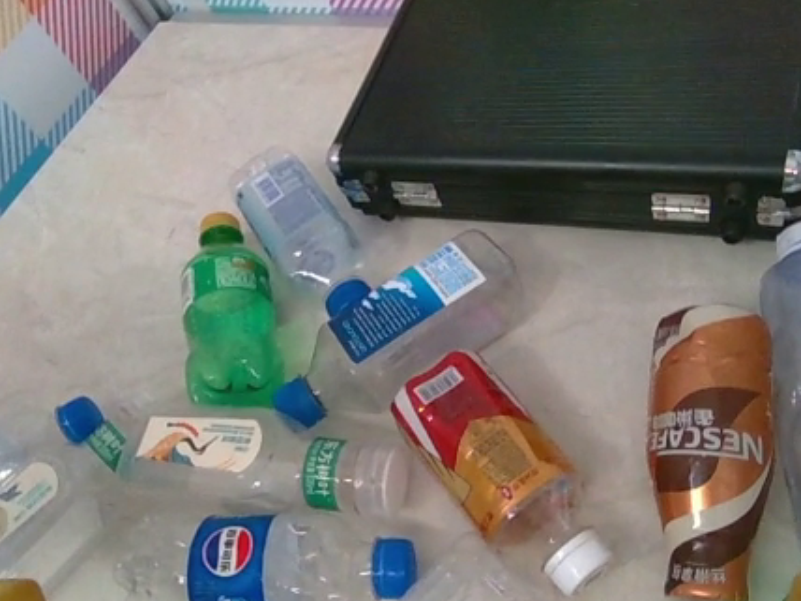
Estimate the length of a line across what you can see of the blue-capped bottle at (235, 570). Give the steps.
Real span ≈ 16.2 cm
Edges: (116, 570), (416, 570)
Span in pixels = 416 − 116 = 300 px
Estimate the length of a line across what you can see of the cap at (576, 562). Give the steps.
Real span ≈ 2.8 cm
Edges: (555, 582), (601, 541)
Span in pixels = √((601 − 555)² + (582 − 541)²) = 62 px
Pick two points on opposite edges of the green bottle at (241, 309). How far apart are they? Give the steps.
Real span ≈ 5.7 cm
Edges: (185, 312), (274, 308)
Span in pixels = √((274 − 185)² + (312 − 308)²) = 89 px
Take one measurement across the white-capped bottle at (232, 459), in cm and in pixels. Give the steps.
Real span ≈ 5.4 cm
Edges: (229, 510), (236, 411)
Span in pixels = √((236 − 229)² + (510 − 411)²) = 99 px
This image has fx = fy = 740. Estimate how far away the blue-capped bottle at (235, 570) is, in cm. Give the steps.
Depth = focal length × real span / span in pixels = 740 × 16.2 / 300 = 40.0 cm
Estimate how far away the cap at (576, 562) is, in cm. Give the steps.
Depth = focal length × real span / span in pixels = 740 × 2.8 / 62 = 33.4 cm
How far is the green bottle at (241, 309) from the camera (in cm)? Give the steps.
Depth = focal length × real span / span in pixels = 740 × 5.7 / 89 = 47.4 cm
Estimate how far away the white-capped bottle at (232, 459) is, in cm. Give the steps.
Depth = focal length × real span / span in pixels = 740 × 5.4 / 99 = 40.4 cm
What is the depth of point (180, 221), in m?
0.61
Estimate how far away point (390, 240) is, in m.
0.52
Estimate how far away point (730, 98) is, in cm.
41.1
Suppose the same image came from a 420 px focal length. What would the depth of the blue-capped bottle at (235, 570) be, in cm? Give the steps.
Depth = focal length × real span / span in pixels = 420 × 16.2 / 300 = 22.7 cm
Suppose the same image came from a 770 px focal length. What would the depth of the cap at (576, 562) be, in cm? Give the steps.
Depth = focal length × real span / span in pixels = 770 × 2.8 / 62 = 34.8 cm
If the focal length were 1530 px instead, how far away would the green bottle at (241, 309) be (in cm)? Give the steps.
Depth = focal length × real span / span in pixels = 1530 × 5.7 / 89 = 98.0 cm
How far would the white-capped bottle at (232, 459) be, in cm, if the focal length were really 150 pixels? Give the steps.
Depth = focal length × real span / span in pixels = 150 × 5.4 / 99 = 8.2 cm
